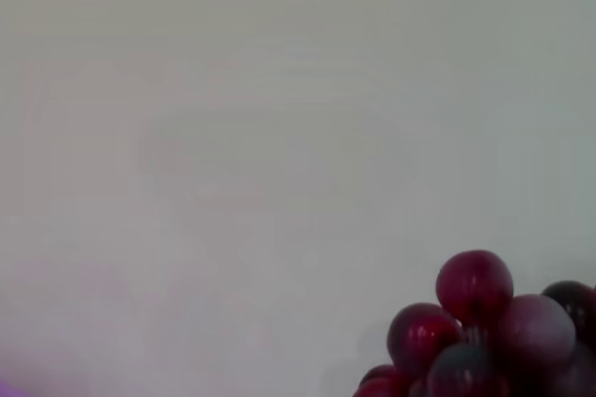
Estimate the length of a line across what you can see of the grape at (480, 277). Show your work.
Physical size ≈ 1.8 cm
Opposite edges: (451, 312), (498, 258)
Apparent size = √((498 - 451)² + (312 - 258)²) = 72 px
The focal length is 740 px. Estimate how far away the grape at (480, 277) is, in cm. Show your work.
Depth = focal length · physical size / apparent size = 740 · 1.8 / 72 = 18.5 cm
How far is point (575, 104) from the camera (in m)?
0.275
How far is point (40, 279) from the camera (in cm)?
28.8
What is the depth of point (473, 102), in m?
0.285
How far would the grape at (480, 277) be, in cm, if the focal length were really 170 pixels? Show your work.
Depth = focal length · physical size / apparent size = 170 · 1.8 / 72 = 4.2 cm
